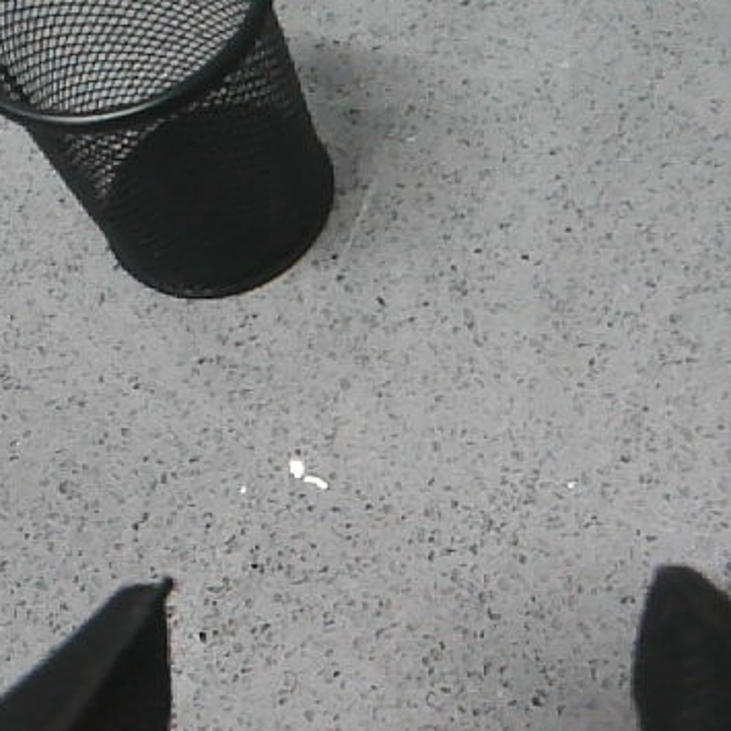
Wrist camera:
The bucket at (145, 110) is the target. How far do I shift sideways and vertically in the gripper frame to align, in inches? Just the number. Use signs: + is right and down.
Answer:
(-2.5, -1.7)
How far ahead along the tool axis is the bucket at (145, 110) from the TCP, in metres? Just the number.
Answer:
0.163
